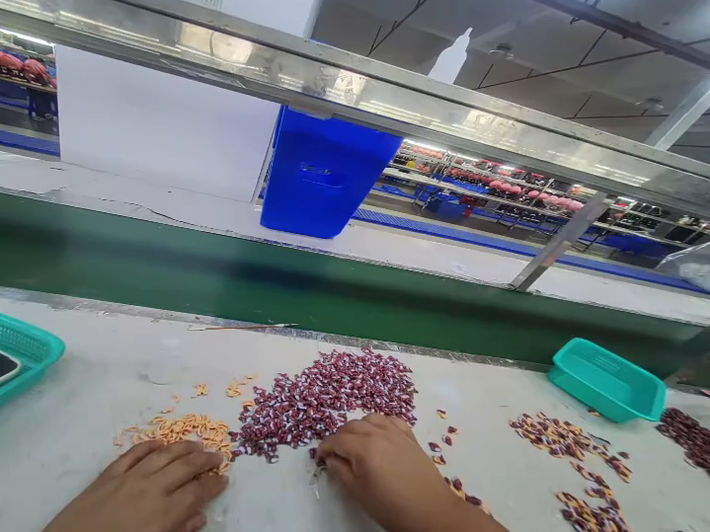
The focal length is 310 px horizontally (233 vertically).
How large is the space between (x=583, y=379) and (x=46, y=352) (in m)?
0.835

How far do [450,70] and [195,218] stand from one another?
0.748 m

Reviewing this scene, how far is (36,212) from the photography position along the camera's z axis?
2.066ft

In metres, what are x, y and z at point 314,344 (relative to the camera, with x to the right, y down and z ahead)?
(-0.069, 0.170, 0.526)

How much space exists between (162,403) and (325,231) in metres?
0.769

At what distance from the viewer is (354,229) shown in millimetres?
1279

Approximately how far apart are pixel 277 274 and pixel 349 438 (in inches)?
18.67

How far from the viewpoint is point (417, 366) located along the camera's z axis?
57.3 centimetres

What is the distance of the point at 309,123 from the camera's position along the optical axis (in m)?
0.776

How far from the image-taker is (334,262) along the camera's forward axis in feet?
2.926

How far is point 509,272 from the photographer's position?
132.3 centimetres

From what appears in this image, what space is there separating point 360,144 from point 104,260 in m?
0.741

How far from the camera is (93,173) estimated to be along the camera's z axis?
0.925m

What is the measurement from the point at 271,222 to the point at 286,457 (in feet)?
2.523

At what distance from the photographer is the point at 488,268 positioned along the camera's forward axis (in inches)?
50.66

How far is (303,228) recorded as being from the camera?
0.987 metres

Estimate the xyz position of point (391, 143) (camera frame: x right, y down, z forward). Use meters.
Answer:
(0.101, -0.454, 0.867)

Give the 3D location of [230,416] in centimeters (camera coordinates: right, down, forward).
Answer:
(-14.5, 23.0, 36.6)
